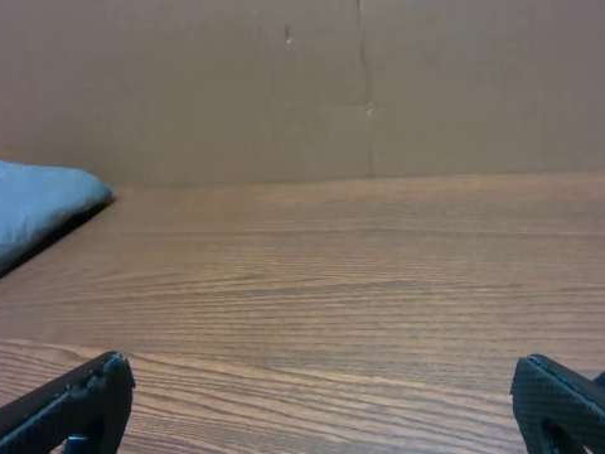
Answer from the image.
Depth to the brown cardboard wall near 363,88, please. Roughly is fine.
22 inches
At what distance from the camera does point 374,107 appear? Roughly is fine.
23 inches
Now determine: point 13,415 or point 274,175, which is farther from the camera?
point 274,175
